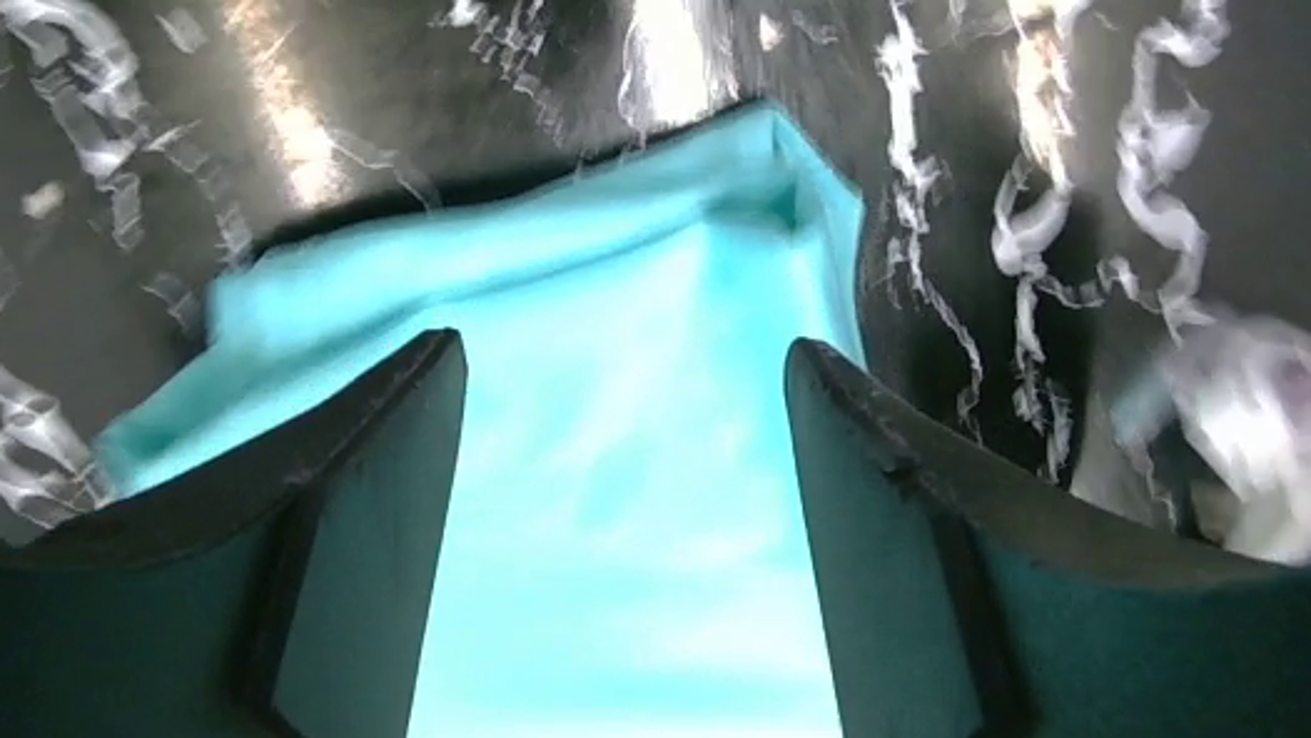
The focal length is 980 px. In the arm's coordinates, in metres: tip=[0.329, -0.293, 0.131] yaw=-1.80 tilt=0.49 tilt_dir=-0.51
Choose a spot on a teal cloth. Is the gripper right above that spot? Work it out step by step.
Teal cloth: pixel (624, 671)
Spot straight below the gripper: (566, 143)
Error right in the picture ~ 0.014 m
Error up in the picture ~ -0.156 m
Picture right, in the arm's axes = (cos(yaw), sin(yaw)) = (cos(-1.80), sin(-1.80)) = (-0.227, -0.974)
Picture up, in the arm's axes = (-sin(yaw), cos(yaw)) = (0.974, -0.227)
Move = error right * picture right + error up * picture up = 0.014 * (-0.227, -0.974) + (-0.156) * (0.974, -0.227) = (-0.155, 0.022) m
New position = tip + move = (0.329, -0.293) + (-0.155, 0.022) = (0.174, -0.271) m
Length of the move = sqrt((-0.155)**2 + 0.022**2) = 0.157 m
Lined up (within 0.02 m)? 0.157 >= 0.02, so no
